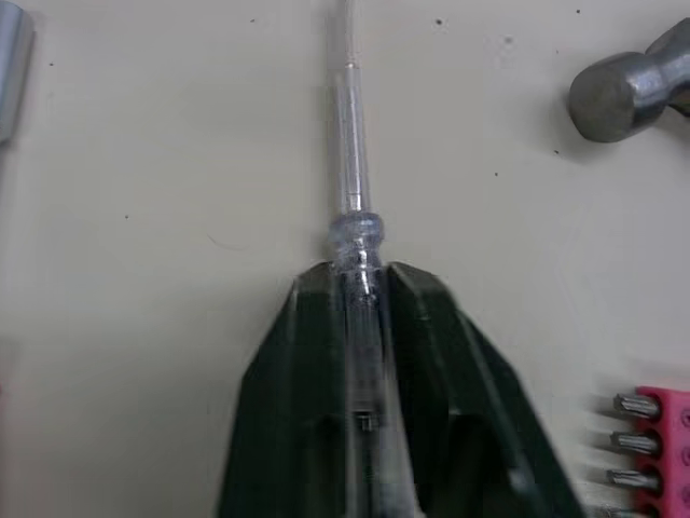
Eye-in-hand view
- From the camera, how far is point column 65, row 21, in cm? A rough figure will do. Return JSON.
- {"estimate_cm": 11}
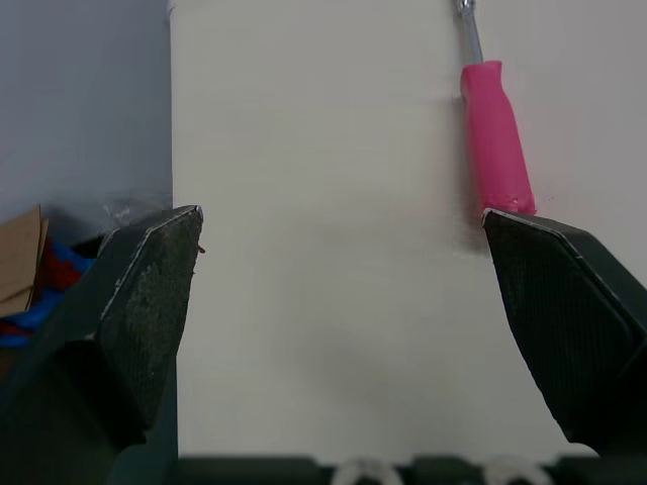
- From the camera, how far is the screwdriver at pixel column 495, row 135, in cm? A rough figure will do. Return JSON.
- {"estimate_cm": 17}
